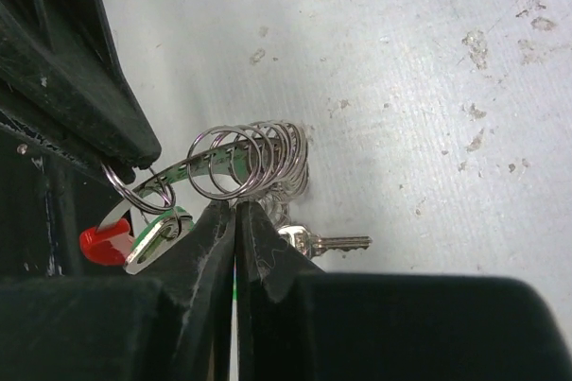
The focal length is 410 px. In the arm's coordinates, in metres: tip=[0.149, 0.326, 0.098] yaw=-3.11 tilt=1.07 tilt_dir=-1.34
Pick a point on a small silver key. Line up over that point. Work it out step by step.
Small silver key: at (311, 243)
Going straight down, the gripper lands at: (292, 216)
Error right in the image ≈ 0.011 m
Error up in the image ≈ -0.015 m
Image right, in the arm's axes = (cos(yaw), sin(yaw)) = (cos(-3.11), sin(-3.11)) = (-1.000, -0.032)
Image up, in the arm's axes = (-sin(yaw), cos(yaw)) = (0.032, -1.000)
Move = error right * image right + error up * image up = 0.011 * (-1.000, -0.032) + (-0.015) * (0.032, -1.000) = (-0.011, 0.015) m
New position = tip + move = (0.149, 0.326) + (-0.011, 0.015) = (0.138, 0.341) m
Length of the move = sqrt((-0.011)^2 + 0.015^2) = 0.019 m
Already lined up (within 0.02 m)? 0.019 < 0.02, so yes
